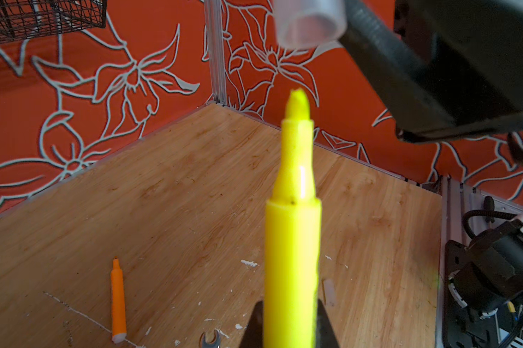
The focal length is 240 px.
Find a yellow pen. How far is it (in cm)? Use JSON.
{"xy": [293, 248], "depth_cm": 5.7}
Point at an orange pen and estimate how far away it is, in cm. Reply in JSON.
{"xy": [118, 300], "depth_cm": 33.0}
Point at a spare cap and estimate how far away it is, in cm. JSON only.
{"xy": [328, 292], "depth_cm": 37.7}
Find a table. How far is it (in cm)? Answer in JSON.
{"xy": [177, 201], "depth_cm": 47.9}
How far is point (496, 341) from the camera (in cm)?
34.7
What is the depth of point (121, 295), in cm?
33.7
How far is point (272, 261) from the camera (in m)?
0.060
